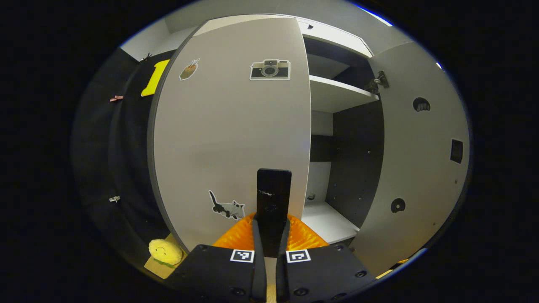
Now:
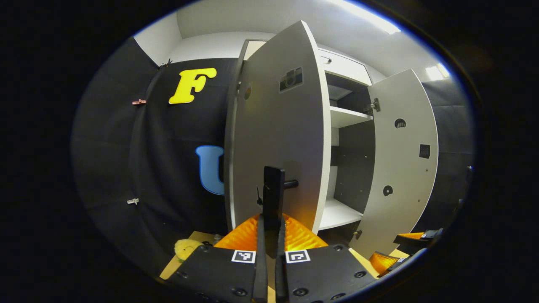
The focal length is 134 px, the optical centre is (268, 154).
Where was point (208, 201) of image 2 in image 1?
hidden
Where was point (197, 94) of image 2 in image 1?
hidden
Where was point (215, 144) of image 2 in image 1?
hidden
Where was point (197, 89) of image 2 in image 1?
hidden
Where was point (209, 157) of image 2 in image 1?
hidden
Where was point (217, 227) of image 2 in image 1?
hidden
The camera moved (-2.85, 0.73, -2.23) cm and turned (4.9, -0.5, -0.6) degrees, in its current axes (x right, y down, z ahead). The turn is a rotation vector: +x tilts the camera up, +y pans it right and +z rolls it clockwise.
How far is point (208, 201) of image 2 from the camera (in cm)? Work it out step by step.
Match in image 1: hidden, so can't triangulate
Estimated depth ≈ 55.7 cm
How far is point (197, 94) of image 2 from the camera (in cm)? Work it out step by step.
Match in image 1: hidden, so can't triangulate
Estimated depth ≈ 54.1 cm
